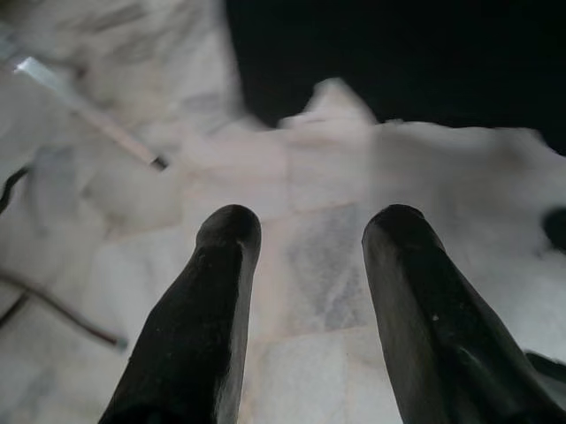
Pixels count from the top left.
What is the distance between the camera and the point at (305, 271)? I'd say 69.9 centimetres.
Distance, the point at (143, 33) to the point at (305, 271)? Estimated: 78.4 centimetres.
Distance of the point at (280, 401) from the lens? About 66.6 centimetres.
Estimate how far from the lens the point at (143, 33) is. I'd estimate 95.6 centimetres.
